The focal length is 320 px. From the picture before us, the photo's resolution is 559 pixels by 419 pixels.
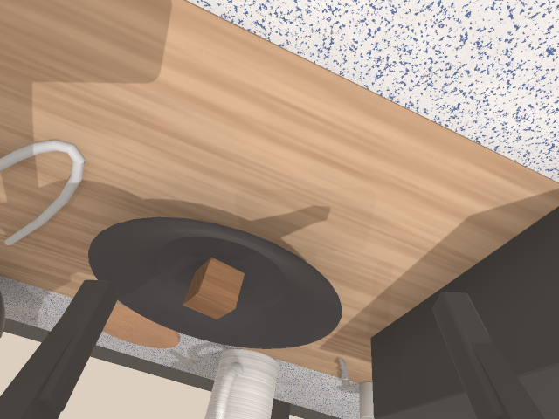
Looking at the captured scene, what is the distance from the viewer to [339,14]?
10.4 cm

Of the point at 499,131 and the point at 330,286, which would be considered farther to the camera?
the point at 330,286

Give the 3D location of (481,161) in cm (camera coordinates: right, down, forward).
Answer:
(8.6, -2.0, 13.4)

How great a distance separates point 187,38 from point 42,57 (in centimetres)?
6.6

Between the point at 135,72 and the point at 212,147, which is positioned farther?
the point at 212,147

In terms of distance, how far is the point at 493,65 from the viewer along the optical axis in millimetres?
108

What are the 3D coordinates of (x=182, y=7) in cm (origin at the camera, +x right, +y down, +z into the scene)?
(-3.3, -6.9, 10.9)

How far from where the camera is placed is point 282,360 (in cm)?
36.6

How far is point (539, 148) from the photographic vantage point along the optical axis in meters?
0.13

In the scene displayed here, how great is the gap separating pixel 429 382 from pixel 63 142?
246 mm

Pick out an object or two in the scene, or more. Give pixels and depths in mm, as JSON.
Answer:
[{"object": "plate", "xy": [174, 256], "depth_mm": 223}, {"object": "cube", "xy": [214, 289], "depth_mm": 205}, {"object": "cylinder", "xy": [366, 401], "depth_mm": 357}, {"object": "key", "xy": [183, 359], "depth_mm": 415}, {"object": "coaster", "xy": [139, 329], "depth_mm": 349}, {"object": "mug", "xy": [244, 388], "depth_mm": 329}]

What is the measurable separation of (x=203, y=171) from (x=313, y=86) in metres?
0.07

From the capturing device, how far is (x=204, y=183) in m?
0.17

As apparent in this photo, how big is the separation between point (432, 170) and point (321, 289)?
0.316 feet

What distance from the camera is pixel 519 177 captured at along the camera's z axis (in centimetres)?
13.7

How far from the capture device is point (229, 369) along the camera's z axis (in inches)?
12.27

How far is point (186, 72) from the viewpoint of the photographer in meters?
0.13

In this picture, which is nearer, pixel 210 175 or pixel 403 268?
pixel 210 175
